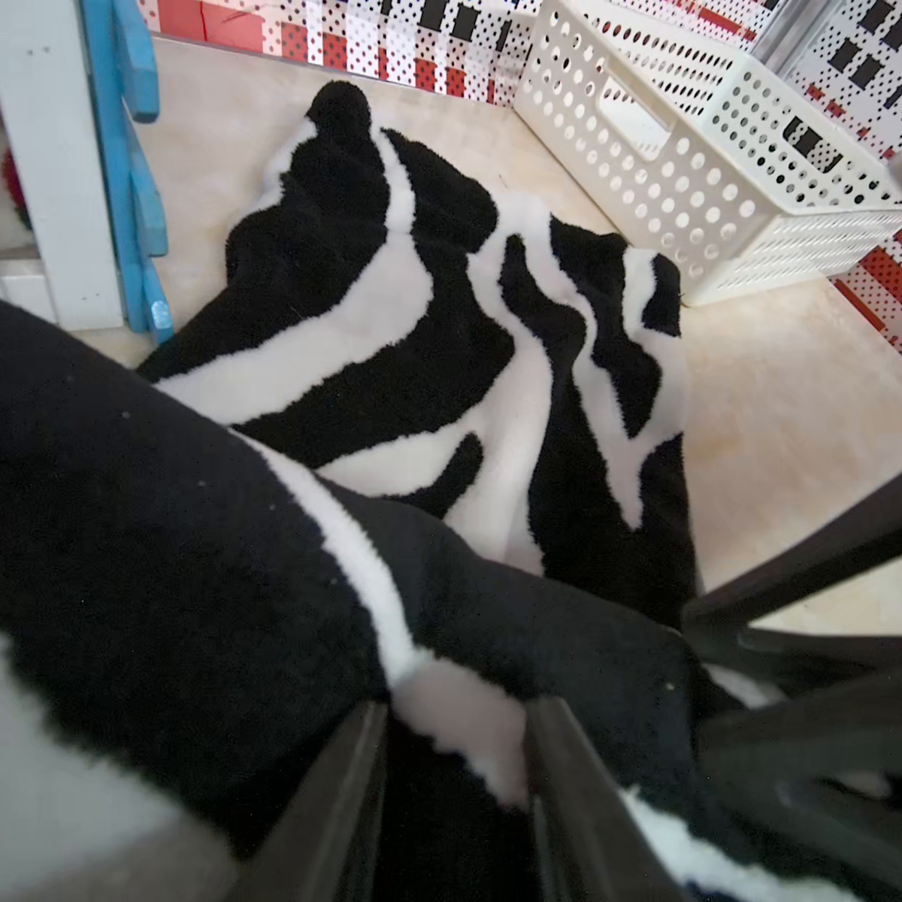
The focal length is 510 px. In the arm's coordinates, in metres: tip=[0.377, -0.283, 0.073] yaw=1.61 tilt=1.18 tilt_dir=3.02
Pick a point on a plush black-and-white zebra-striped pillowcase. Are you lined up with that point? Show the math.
Plush black-and-white zebra-striped pillowcase: pixel (407, 328)
Spot straight below the gripper: (446, 733)
Gap right in the picture ~ -0.003 m
Gap up in the picture ~ 0.160 m
Picture right, in the arm's axes = (cos(yaw), sin(yaw)) = (cos(1.61), sin(1.61)) = (-0.039, 0.999)
Picture up, in the arm's axes = (-sin(yaw), cos(yaw)) = (-0.999, -0.039)
Move = gap right * picture right + gap up * picture up = -0.003 * (-0.039, 0.999) + 0.160 * (-0.999, -0.039) = (-0.160, -0.009) m
Target = tip + move = (0.377, -0.283) + (-0.160, -0.009) = (0.217, -0.292) m
Distance to move = sqrt((-0.160)**2 + (-0.009)**2) = 0.160 m
Lined up (within 0.02 m)? 0.160 >= 0.02, so no
